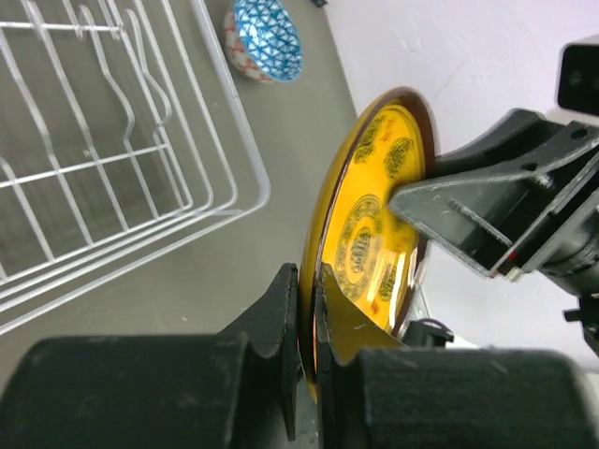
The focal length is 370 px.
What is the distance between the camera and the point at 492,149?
224 mm

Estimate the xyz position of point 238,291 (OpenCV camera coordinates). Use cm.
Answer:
(-7.7, 7.7, 42.7)

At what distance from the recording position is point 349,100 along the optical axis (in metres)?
0.703

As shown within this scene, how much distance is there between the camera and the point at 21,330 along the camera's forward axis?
265 millimetres

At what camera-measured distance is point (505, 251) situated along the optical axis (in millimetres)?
212

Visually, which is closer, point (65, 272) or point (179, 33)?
point (65, 272)

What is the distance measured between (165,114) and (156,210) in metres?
0.104

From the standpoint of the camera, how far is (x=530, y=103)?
0.582 m

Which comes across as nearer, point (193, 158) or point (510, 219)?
point (510, 219)

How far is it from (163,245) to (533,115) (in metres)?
0.327

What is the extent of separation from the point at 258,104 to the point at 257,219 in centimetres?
16.0

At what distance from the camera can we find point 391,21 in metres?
0.651

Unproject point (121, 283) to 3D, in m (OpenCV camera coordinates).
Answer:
(-0.164, 0.052, 0.325)

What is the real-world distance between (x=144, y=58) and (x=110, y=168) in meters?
0.128

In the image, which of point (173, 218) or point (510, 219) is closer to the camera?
point (510, 219)

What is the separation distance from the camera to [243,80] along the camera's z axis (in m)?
0.480

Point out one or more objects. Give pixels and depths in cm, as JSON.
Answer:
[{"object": "blue patterned bowl", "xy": [264, 38], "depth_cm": 49.6}]

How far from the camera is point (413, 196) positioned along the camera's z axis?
0.661ft
